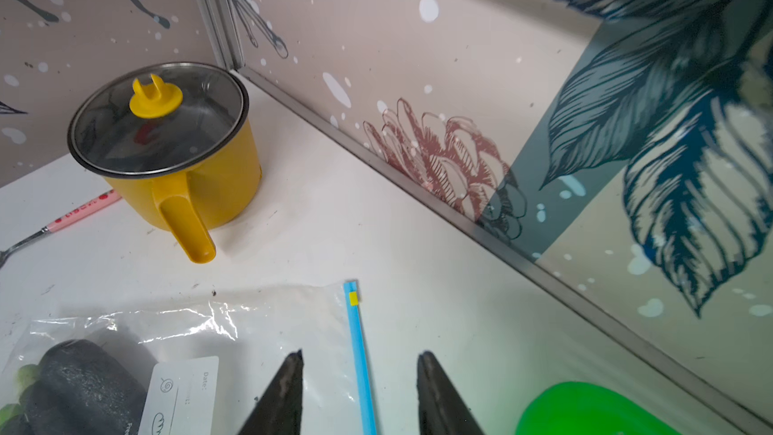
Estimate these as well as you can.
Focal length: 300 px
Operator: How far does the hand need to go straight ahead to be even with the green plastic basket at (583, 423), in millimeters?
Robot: 69 mm
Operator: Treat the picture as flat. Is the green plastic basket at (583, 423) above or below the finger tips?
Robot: below
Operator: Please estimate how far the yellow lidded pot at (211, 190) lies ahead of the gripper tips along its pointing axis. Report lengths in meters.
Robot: 0.228 m
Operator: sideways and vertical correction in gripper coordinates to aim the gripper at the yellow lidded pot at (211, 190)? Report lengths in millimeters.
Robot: 162 mm left, 52 mm down
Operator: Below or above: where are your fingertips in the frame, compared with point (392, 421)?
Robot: above
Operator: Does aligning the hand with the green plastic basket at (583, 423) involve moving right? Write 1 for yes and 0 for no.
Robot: 1
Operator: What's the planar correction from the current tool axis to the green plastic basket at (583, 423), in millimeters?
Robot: 167 mm right, 155 mm down
